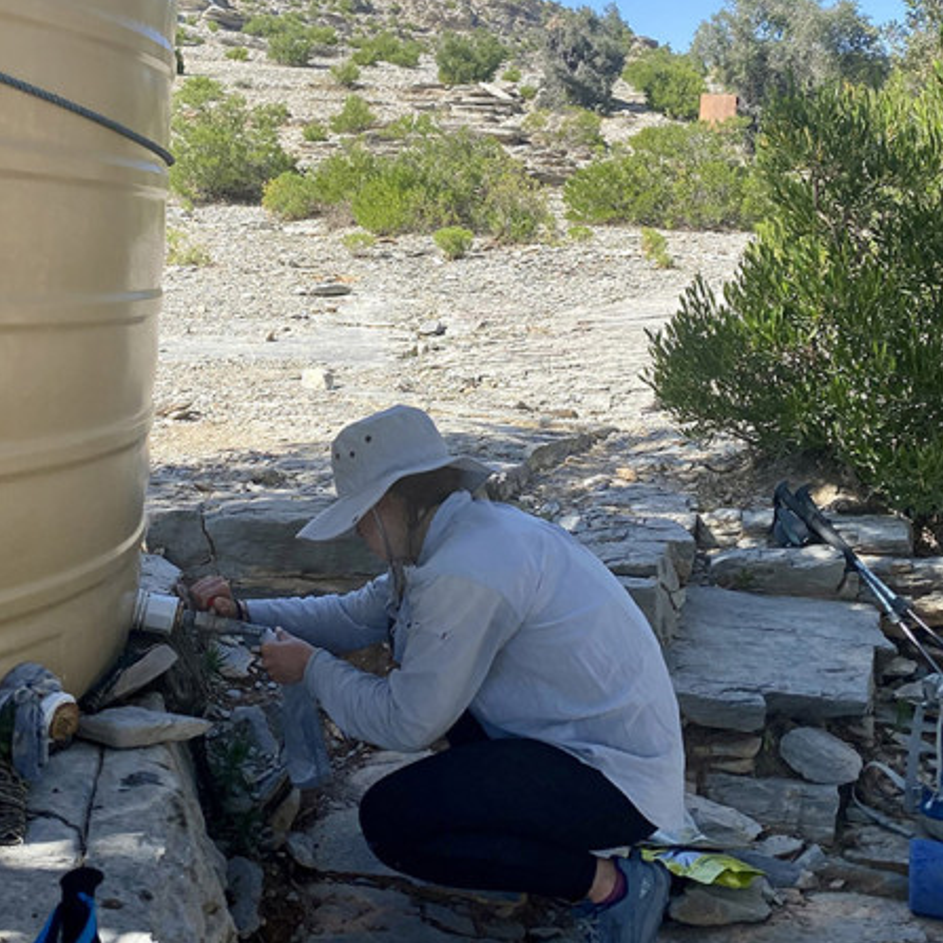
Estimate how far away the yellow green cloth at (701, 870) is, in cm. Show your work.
Edges: (642, 858), (762, 871)
Physical size ≈ 28.9 cm
Size in the image = √((762 − 642)² + (871 − 858)²) = 121 px
Focal length ≈ 1380 px
Distance = focal length × physical size / size in the image = 1380 × 28.9 / 121 = 329.6 cm
